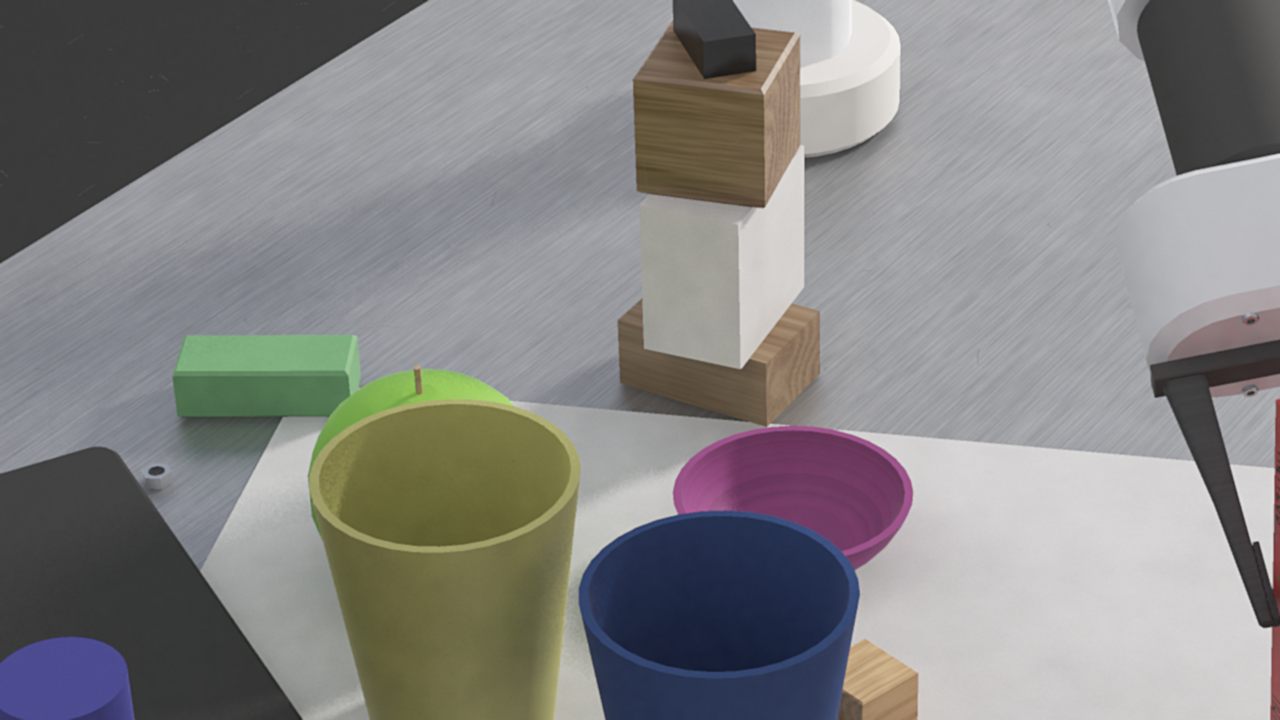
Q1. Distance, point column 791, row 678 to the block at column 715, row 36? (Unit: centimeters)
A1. 28.6 cm.

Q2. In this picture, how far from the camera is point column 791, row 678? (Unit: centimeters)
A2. 93.5 cm.

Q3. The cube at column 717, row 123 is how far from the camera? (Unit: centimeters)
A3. 114.1 cm.

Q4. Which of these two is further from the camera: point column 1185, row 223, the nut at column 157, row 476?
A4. The nut at column 157, row 476.

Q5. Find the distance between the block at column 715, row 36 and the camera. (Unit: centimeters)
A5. 113.3 cm.

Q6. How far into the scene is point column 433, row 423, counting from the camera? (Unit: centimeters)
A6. 103.8 cm.

